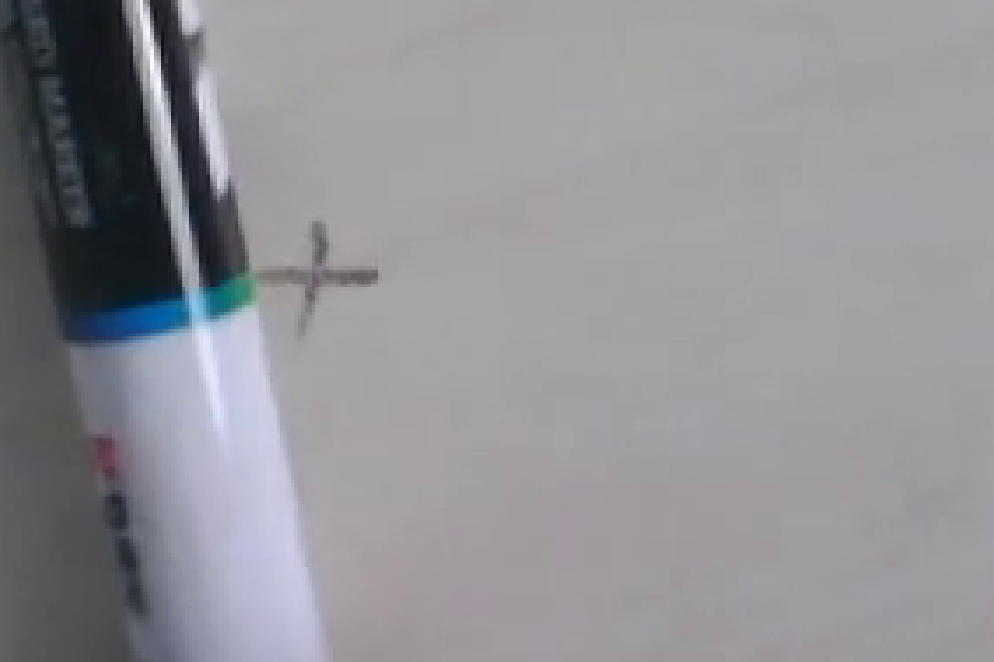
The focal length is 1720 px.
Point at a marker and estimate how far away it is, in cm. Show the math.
Pixel: (166, 366)
Edges: (77, 396), (268, 354)
Span in the image = sqrt((268 - 77)^2 + (396 - 354)^2) = 196 px
Real span ≈ 1.5 cm
Depth = focal length * real span / span in the image = 1720 * 1.5 / 196 = 13.2 cm
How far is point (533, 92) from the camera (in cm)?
13.4
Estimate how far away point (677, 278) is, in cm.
13.7
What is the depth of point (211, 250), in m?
0.125
